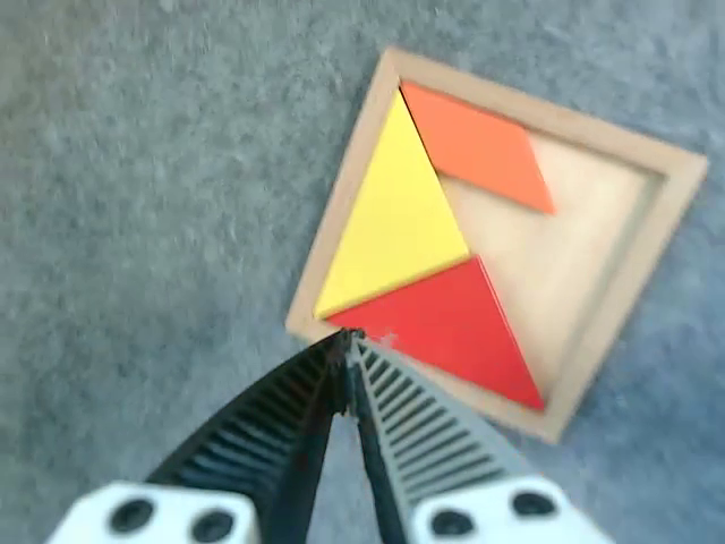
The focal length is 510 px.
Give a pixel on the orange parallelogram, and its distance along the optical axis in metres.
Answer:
(476,149), 0.195 metres

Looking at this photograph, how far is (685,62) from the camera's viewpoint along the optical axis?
0.598ft

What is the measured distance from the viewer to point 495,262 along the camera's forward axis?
0.206 m

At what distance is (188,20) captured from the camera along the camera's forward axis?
0.706ft

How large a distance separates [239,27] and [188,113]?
0.042 metres

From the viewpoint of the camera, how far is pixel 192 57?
0.217m

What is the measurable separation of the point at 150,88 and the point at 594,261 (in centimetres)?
19.8

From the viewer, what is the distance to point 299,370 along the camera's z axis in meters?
0.112

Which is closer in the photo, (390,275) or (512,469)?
(512,469)

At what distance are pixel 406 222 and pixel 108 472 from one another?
7.67 inches

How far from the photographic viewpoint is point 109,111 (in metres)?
0.228

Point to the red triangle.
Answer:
[448,324]

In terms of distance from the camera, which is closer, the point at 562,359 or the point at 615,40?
the point at 615,40

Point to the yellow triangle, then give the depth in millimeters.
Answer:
(391, 234), 204 millimeters

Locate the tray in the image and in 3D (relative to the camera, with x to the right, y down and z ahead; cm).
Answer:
(621, 295), at (10.0, 0.9, 19.9)

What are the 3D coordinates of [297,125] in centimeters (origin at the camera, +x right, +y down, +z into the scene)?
(-2.7, -6.1, 21.3)

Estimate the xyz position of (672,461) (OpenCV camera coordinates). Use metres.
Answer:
(0.125, 0.076, 0.206)

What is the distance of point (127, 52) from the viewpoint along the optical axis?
22.2 cm

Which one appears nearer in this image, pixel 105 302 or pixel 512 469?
pixel 512 469

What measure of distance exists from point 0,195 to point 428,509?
259mm

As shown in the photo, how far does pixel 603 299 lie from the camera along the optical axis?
0.200 metres
